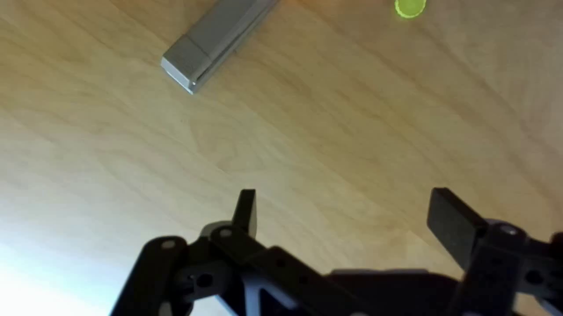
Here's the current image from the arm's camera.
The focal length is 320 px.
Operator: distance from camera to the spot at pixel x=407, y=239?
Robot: About 16.2 inches.
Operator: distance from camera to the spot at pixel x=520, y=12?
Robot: About 14.0 inches.
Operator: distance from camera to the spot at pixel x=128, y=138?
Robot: About 14.0 inches.
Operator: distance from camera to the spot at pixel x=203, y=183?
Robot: About 14.8 inches.
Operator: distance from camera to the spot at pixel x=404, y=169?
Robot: About 15.3 inches.
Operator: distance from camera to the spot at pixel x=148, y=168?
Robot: About 14.4 inches.
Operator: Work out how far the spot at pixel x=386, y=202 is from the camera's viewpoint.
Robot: About 15.6 inches.
